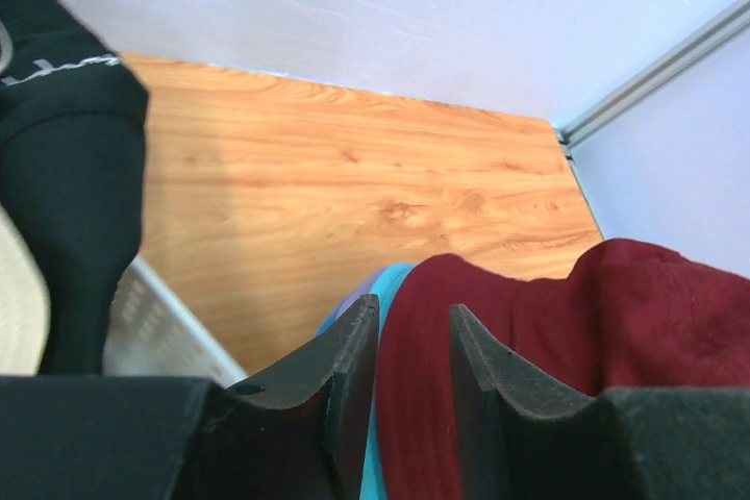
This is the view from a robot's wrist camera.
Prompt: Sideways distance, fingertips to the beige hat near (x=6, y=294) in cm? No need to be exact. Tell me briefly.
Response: Maybe 14cm to the left.

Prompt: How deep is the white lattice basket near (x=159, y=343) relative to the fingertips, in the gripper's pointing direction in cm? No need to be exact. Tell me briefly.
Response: 4cm in the pointing direction.

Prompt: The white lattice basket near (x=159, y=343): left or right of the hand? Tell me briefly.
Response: Left!

